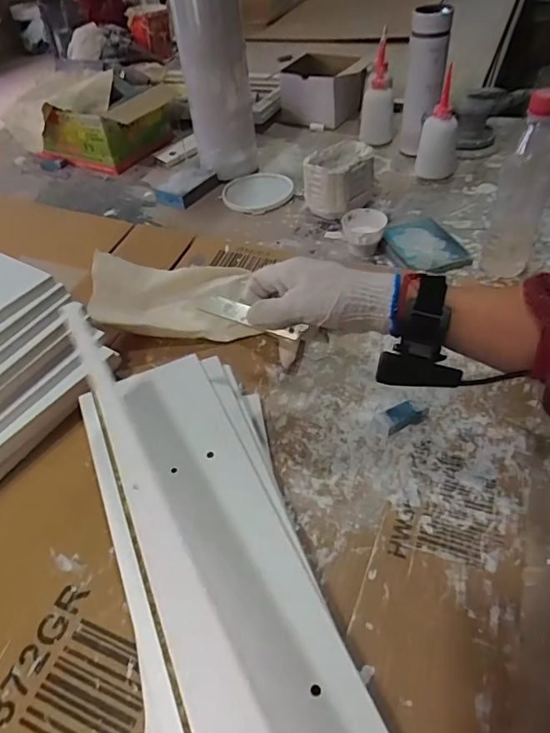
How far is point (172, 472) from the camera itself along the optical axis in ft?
1.358

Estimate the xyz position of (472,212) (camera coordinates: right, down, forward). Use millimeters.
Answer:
(317, -247, 797)

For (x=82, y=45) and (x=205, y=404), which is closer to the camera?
(x=205, y=404)

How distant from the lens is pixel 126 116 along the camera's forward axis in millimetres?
908

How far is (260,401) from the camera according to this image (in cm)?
55.2

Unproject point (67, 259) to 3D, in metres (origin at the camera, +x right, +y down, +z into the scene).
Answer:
(-0.352, -0.182, 0.845)

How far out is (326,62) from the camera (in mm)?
1091

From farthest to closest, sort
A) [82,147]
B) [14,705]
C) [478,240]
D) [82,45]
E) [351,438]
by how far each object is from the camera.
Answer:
[82,45] > [82,147] > [478,240] > [351,438] > [14,705]

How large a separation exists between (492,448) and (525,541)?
93 millimetres

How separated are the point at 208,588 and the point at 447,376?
0.262m

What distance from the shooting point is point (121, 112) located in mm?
900

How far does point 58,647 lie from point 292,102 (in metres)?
1.075

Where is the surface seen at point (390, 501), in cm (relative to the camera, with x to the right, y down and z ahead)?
(10.7, 12.6, 46.1)

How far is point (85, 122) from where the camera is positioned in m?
0.917

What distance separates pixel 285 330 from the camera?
0.445 m

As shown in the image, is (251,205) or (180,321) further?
(251,205)

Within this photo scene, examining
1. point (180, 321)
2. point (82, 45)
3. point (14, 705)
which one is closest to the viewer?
point (14, 705)

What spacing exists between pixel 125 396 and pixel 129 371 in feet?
0.483

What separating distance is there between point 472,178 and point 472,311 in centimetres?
58.5

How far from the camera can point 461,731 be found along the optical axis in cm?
34.1

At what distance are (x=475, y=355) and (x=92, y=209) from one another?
2.458ft

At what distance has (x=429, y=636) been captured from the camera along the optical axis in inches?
14.99
